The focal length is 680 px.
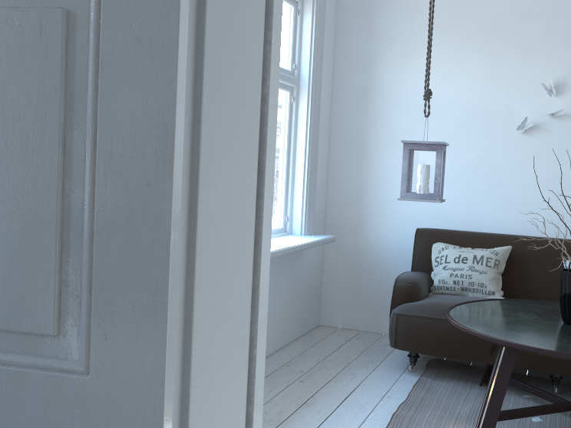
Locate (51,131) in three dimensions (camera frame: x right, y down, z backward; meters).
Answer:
(-0.35, -0.12, -1.03)

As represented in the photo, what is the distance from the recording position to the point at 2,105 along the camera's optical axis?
41.1 inches

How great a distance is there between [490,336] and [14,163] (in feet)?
8.05

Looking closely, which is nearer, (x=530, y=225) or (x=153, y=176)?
(x=153, y=176)

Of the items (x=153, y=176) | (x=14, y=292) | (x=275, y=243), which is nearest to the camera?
(x=153, y=176)

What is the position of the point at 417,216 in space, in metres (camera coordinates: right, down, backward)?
(0.97, 0.02, -4.93)

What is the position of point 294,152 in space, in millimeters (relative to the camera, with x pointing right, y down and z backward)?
(61, -417, -4590)

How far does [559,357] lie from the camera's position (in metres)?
2.82

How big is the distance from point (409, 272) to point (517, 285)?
2.31 feet

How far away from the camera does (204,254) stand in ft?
3.59

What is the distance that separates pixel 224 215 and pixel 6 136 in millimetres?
358

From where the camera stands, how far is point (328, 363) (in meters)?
4.24

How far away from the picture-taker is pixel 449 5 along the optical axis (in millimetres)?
4776

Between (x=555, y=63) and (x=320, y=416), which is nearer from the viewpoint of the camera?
(x=320, y=416)

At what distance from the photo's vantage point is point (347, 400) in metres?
3.58

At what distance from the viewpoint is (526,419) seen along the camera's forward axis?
3395mm

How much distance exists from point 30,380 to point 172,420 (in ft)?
0.74

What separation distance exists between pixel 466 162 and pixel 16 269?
162 inches

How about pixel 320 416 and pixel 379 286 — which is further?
pixel 379 286

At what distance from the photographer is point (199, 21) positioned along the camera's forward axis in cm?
105

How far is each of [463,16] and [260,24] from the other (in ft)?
12.8

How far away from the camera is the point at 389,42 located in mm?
4949

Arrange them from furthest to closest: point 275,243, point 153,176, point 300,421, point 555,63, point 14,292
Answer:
1. point 555,63
2. point 275,243
3. point 300,421
4. point 14,292
5. point 153,176
